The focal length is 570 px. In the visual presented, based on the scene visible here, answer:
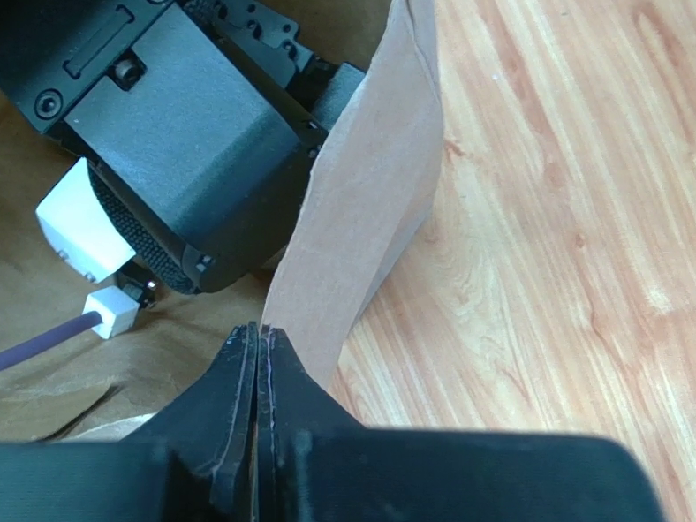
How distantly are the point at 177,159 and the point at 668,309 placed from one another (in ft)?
1.337

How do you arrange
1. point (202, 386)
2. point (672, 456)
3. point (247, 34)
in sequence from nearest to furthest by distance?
point (202, 386) → point (247, 34) → point (672, 456)

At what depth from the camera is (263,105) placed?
0.407 ft

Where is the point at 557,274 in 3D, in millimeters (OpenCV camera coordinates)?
(147, 10, 434)

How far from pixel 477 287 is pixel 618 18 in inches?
8.52

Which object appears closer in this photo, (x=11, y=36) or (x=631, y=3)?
(x=11, y=36)

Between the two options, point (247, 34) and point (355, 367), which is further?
point (355, 367)

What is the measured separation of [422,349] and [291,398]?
13.61 inches

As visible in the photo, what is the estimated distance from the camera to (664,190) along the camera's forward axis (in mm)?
437

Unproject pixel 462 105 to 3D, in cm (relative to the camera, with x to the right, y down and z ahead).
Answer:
(8.2, -11.4, 44.0)

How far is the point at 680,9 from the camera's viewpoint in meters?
0.443

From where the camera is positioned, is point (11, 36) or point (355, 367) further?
point (355, 367)

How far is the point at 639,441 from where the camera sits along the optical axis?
0.429 meters

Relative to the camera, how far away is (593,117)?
43.9cm

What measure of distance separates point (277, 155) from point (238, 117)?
0.012m

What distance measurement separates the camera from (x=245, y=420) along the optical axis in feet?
0.285

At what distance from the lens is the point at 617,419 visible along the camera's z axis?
0.430m

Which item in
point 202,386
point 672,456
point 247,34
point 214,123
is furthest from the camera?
point 672,456

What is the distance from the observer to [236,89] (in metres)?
0.124

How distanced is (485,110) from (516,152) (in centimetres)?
3.8

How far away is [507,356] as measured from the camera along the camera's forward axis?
431 millimetres

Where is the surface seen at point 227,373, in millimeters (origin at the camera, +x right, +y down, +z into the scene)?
(-23, 21, 105)

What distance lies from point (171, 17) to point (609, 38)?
1.315 feet
